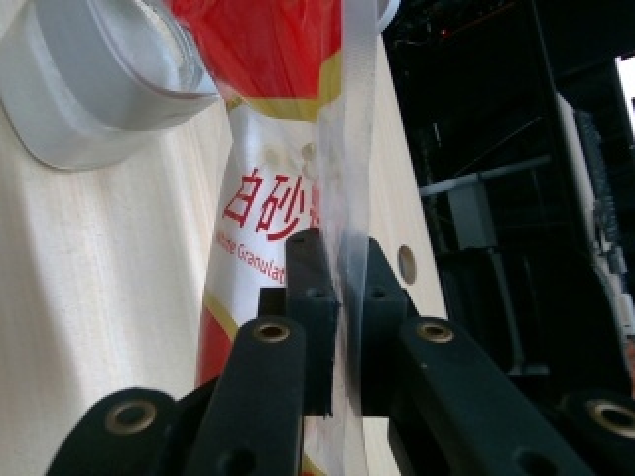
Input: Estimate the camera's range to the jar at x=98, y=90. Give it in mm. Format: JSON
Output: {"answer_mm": 164}
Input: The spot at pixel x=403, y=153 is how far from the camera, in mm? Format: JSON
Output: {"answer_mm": 585}
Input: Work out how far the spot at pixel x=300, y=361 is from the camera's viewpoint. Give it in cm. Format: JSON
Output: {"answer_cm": 6.3}
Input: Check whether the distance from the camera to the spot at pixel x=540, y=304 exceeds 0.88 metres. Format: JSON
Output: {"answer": true}
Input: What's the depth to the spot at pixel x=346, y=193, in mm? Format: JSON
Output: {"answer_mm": 80}
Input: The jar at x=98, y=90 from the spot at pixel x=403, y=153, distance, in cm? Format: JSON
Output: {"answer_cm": 47.0}
